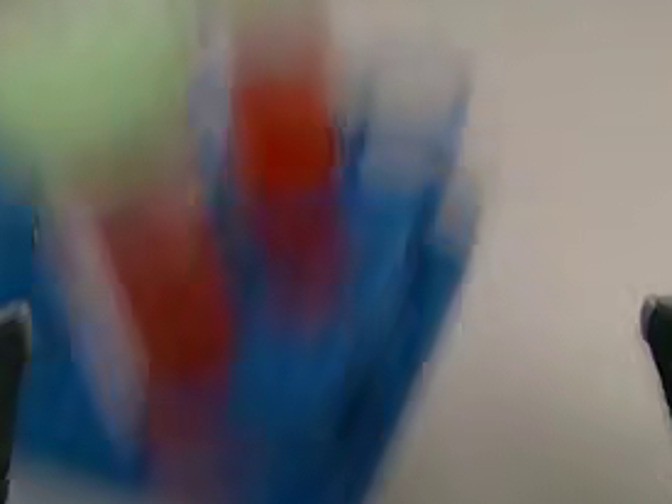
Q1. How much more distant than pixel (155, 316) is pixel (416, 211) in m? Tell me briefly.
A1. Behind pixel (155, 316), at a greater camera distance, sits pixel (416, 211), by 0.055 m.

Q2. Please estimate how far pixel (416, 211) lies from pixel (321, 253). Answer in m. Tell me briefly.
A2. A straight line from pixel (416, 211) to pixel (321, 253) would be 0.027 m long.

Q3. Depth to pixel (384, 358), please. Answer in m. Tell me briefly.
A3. Pixel (384, 358) has a depth from the camera of 0.243 m.

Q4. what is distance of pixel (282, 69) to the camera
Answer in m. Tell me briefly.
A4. The distance between the lens and pixel (282, 69) is 0.211 m.

